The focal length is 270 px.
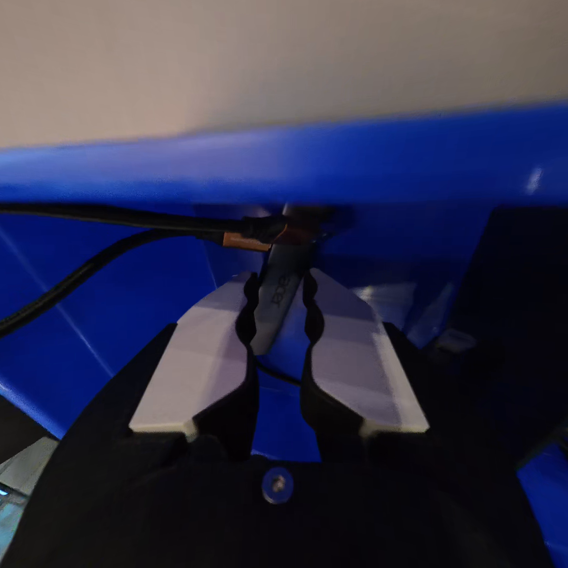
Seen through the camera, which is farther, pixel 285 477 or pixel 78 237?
pixel 78 237

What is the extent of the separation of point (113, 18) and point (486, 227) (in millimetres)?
163

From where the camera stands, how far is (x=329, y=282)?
0.11 meters

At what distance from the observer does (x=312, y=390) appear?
69 millimetres

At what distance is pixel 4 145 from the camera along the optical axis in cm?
15.9

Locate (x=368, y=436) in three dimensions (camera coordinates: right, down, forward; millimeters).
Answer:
(19, 35, 60)

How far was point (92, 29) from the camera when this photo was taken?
111 mm

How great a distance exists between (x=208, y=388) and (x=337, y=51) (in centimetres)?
11.3

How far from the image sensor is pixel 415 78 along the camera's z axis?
0.302 ft

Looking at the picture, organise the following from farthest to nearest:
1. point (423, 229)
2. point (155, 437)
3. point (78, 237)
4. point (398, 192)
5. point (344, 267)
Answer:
point (344, 267), point (423, 229), point (78, 237), point (155, 437), point (398, 192)

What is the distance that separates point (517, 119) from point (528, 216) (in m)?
0.07

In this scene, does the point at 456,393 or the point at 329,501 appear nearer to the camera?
the point at 329,501

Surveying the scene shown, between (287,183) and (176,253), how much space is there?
0.12m

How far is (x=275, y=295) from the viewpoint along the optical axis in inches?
5.40

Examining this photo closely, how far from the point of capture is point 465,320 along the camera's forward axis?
0.356 ft

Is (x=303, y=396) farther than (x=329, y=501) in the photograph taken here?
Yes

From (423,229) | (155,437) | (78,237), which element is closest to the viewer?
(155,437)

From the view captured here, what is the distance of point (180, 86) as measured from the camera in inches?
4.48

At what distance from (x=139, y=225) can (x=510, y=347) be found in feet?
0.36

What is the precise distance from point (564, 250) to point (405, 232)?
0.06 m

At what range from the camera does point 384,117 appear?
0.330 ft

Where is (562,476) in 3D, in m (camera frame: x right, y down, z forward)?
(0.169, 0.117, 0.162)

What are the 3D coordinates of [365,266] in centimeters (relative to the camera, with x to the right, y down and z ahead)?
(4.0, -0.8, 13.5)
